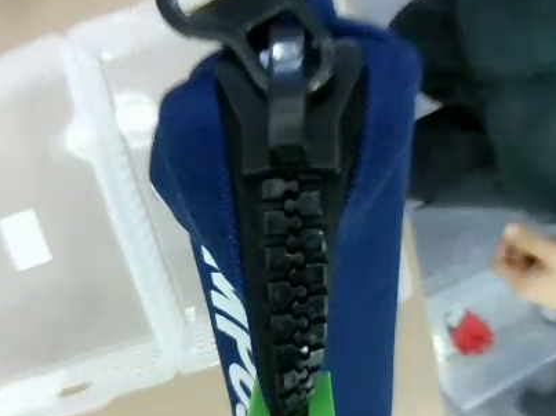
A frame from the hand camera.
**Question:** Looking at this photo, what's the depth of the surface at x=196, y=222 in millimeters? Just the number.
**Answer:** 110

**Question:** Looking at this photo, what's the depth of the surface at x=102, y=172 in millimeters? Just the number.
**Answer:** 358

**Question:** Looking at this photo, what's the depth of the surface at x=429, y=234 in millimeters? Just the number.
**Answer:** 1487

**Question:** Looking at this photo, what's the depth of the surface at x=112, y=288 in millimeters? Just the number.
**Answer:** 441

